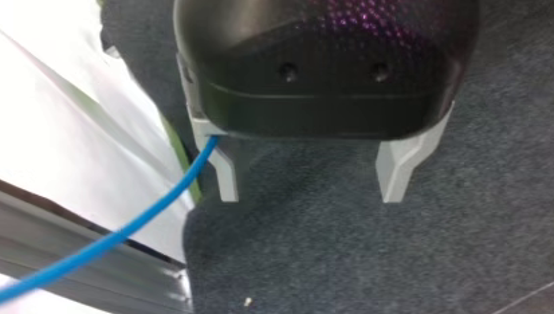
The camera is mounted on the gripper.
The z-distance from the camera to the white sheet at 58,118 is 42 cm.
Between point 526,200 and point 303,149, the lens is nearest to point 526,200.
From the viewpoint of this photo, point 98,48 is 75 cm away.
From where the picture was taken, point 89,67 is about 61 cm away.
